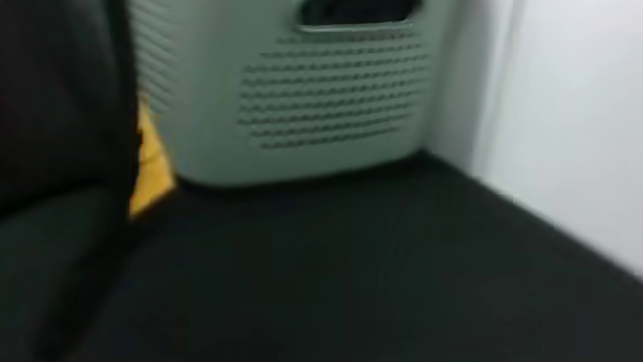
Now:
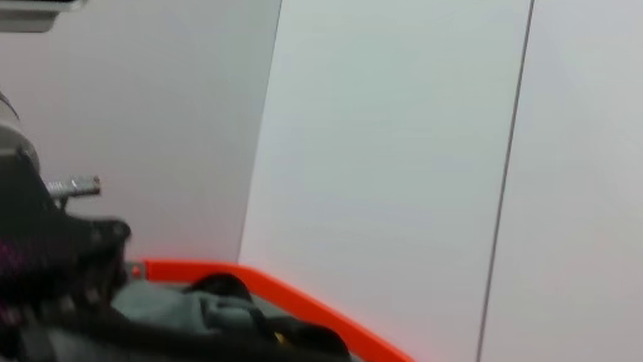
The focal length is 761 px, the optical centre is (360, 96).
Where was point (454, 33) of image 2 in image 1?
out of view
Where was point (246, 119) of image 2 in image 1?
out of view
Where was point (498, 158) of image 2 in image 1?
out of view
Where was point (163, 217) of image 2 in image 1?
out of view
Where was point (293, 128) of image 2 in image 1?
out of view
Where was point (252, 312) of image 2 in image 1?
out of view
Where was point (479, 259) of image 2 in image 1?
out of view
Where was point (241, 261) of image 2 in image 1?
out of view
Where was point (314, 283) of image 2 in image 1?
out of view
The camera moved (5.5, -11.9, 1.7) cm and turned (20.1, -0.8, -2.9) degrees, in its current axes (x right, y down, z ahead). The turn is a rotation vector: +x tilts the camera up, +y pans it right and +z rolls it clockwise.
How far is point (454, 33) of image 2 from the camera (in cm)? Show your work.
Match in image 1: out of view, so can't triangulate
Depth: about 66.2 cm
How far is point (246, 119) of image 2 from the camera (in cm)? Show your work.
Match in image 1: out of view, so can't triangulate
Depth: about 89.2 cm
